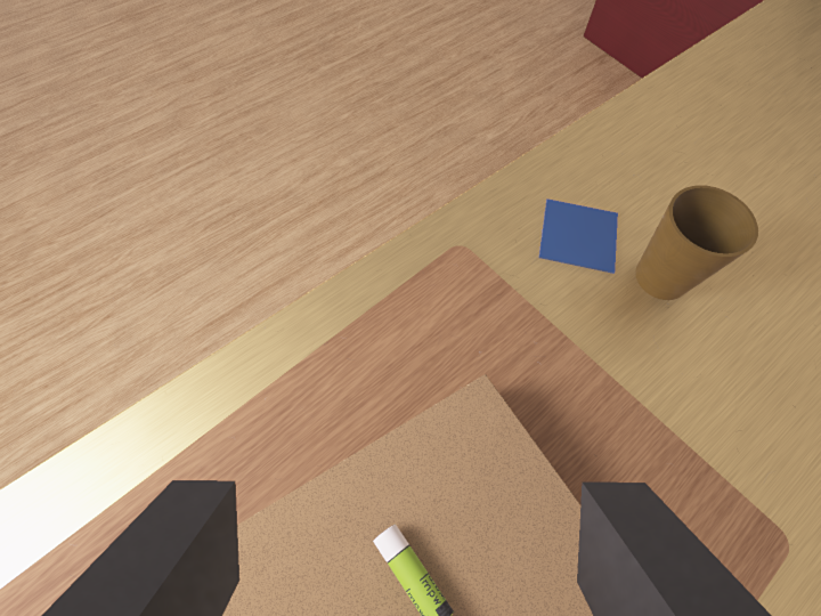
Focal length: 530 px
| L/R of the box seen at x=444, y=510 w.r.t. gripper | right |
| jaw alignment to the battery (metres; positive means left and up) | -0.002, -0.160 |
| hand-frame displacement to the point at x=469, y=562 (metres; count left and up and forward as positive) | -0.041, -0.166, +0.239 |
